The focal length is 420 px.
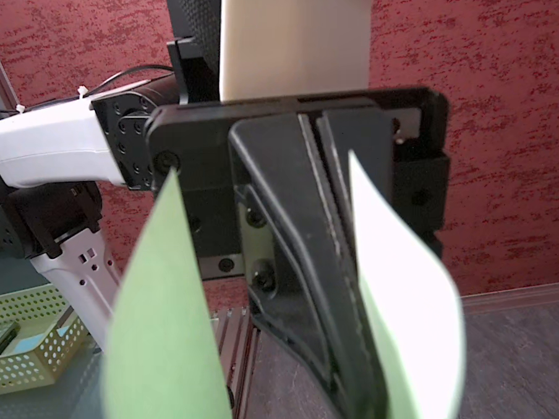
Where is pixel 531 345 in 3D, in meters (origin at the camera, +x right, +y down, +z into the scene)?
(0.379, 0.191, 0.599)

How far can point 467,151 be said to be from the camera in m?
0.675

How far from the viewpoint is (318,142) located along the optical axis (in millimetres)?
112

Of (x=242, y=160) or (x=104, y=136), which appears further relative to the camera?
(x=104, y=136)

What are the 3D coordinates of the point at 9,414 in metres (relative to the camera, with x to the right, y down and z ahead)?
(-0.460, 0.328, 0.710)

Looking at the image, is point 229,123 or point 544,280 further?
point 544,280

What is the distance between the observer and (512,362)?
0.581 metres

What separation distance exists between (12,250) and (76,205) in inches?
2.77

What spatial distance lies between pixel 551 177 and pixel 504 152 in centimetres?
9.6

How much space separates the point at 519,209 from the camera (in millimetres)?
710

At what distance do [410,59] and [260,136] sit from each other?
58.5cm

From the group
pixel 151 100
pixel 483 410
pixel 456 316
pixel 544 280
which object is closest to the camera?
pixel 456 316

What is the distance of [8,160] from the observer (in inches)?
14.24

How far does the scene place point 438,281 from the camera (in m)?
0.062

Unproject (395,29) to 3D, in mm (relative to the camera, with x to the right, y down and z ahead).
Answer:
(170, -242, 612)

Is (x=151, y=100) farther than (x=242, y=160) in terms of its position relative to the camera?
Yes

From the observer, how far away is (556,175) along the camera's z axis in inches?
26.76

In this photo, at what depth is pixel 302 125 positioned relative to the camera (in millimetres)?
115

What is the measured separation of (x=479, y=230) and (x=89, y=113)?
2.185 feet

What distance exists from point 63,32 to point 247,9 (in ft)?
2.036

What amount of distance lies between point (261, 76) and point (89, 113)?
17.6 centimetres

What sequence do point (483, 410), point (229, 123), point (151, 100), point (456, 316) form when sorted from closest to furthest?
point (456, 316)
point (229, 123)
point (151, 100)
point (483, 410)

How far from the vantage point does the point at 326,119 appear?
0.114 m
